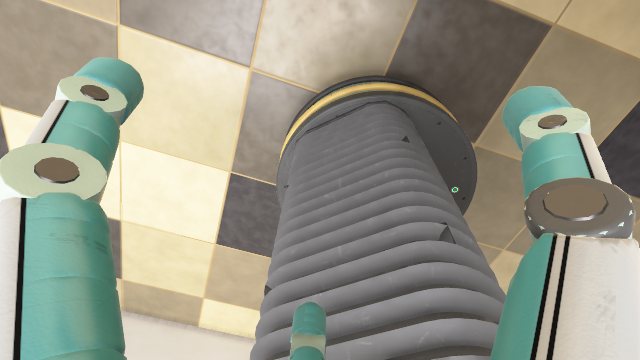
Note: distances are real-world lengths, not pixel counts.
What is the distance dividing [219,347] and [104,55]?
55.42 inches

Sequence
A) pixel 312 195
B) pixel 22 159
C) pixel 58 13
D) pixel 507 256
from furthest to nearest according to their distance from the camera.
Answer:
1. pixel 507 256
2. pixel 58 13
3. pixel 312 195
4. pixel 22 159

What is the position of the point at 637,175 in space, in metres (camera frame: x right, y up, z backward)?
(1.101, 0.016, -1.113)

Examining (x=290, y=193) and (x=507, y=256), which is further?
(x=507, y=256)

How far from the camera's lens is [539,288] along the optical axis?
0.06 m

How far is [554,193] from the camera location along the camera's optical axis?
7.0 centimetres

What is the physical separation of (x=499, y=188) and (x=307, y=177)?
34.28 inches

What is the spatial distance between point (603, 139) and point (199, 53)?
4.270ft

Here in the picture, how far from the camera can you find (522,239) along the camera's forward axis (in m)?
1.29

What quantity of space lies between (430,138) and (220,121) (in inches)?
25.97

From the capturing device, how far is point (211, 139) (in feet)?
3.58

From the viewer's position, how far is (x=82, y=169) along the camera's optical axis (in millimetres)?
69

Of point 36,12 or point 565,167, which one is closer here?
point 565,167

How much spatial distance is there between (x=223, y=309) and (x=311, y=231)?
1349 mm

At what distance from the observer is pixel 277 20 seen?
34.86 inches

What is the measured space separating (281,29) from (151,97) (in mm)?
470

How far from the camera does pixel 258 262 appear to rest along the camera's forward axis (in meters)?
1.41

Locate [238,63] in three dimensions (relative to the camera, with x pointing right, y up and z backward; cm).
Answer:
(-24.1, 34.5, -95.1)

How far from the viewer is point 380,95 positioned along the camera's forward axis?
740 mm

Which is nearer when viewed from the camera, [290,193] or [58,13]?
[290,193]

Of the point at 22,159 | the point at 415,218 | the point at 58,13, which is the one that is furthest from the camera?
the point at 58,13

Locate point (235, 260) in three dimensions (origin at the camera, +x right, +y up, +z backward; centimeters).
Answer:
(-37.0, -35.2, -140.6)

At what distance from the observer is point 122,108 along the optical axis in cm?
9.2
